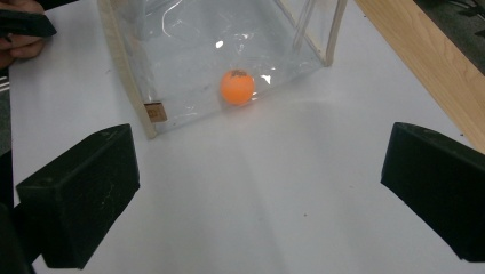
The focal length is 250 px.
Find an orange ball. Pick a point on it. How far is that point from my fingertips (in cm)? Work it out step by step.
Where the fingertips would meet: at (261, 151), depth: about 11.2 cm
Orange ball: at (238, 87), depth: about 28.0 cm
Ahead = object depth - fingertip depth = 28.0 - 11.2 = 16.8 cm
Right of the fingertips: about -1.3 cm
Down from the fingertips: about -6.2 cm
Distance = sqrt(ahead^2 + right^2 + down^2) = sqrt(16.8^2 + (-1.3)^2 + (-6.2)^2) = 18.0 cm
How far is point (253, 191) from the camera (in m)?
0.267
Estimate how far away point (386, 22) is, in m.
0.368
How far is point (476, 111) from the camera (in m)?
0.308
